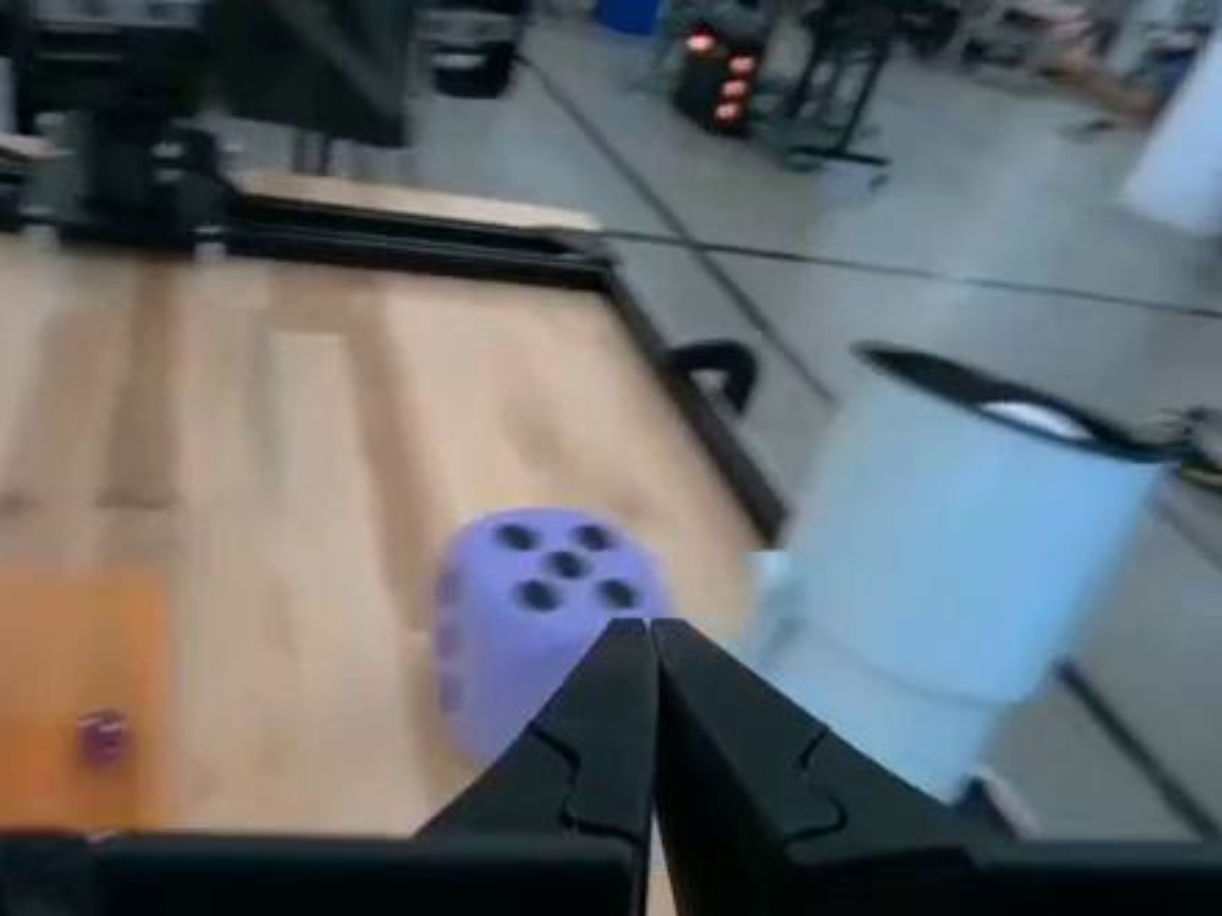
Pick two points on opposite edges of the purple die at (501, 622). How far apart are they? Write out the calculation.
Real size: about 9.4 cm
Edges: (439, 676), (614, 528)
Size in pixels = sqrt((614 - 439)^2 + (676 - 528)^2) = 229 px
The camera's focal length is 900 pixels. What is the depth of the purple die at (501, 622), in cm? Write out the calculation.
Depth = focal length * real size / size in pixels = 900 * 9.4 / 229 = 36.9 cm
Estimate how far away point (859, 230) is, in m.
3.954
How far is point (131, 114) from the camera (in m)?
0.585
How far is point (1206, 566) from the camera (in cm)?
236.5
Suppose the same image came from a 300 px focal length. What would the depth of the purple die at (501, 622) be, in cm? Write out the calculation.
Depth = focal length * real size / size in pixels = 300 * 9.4 / 229 = 12.3 cm
